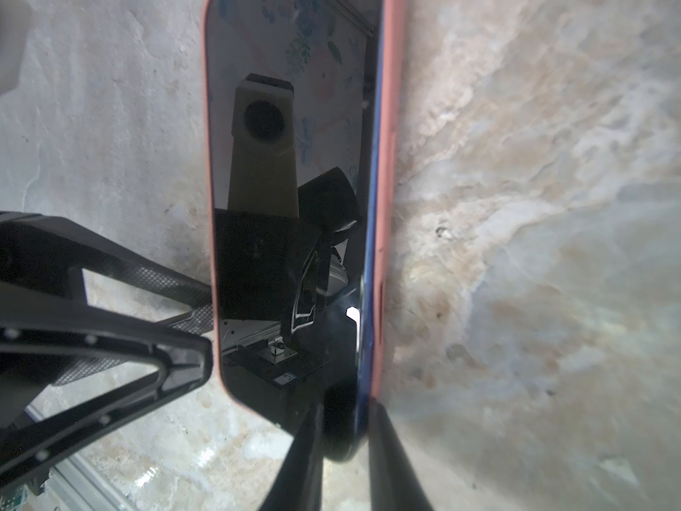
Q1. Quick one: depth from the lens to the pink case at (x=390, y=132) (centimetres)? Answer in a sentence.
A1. From the viewpoint of this photo, the pink case at (x=390, y=132) is 8.3 centimetres away.

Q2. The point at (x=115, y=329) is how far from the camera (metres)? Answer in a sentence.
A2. The range from the camera to the point at (x=115, y=329) is 0.082 metres.

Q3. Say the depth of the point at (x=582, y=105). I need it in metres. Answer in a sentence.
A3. The point at (x=582, y=105) appears at a camera distance of 0.067 metres.

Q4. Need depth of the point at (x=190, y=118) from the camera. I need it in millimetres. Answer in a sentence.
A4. Along the camera's viewing axis, the point at (x=190, y=118) is 125 millimetres out.

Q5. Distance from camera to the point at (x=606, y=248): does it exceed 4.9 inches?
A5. Nope.

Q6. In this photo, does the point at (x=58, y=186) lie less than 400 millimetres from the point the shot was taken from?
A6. Yep.

